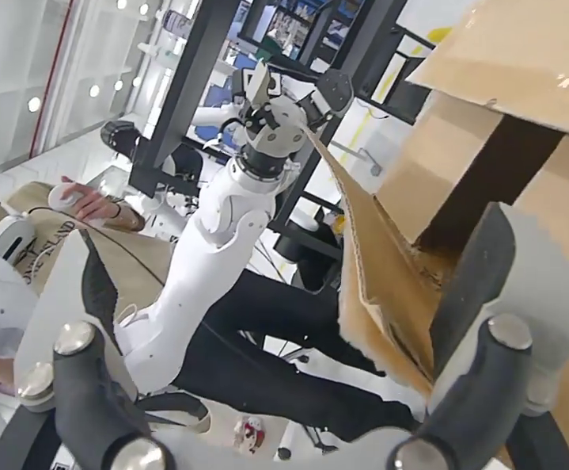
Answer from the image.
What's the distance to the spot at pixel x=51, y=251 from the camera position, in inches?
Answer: The spot at pixel x=51, y=251 sits about 35.1 in away.
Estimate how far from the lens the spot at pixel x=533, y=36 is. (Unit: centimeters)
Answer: Somewhere near 22.2 cm.
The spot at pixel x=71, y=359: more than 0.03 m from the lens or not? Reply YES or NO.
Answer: YES
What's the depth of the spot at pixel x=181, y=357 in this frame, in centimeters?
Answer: The depth is 68.2 cm.
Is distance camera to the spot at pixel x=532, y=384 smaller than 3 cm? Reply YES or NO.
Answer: NO
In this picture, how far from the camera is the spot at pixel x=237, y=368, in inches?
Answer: Looks like 34.1 in.
